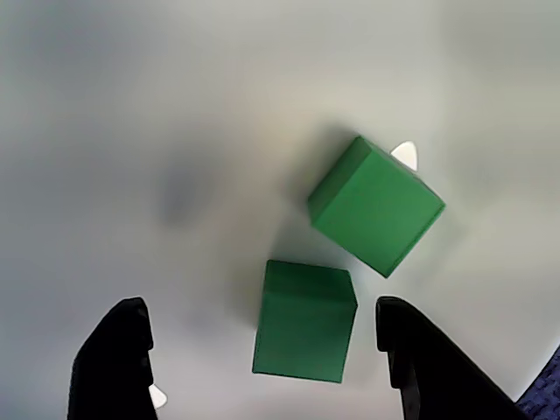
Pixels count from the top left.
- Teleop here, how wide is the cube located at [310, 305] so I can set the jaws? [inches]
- 0.8 inches
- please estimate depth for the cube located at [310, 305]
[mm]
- 100 millimetres
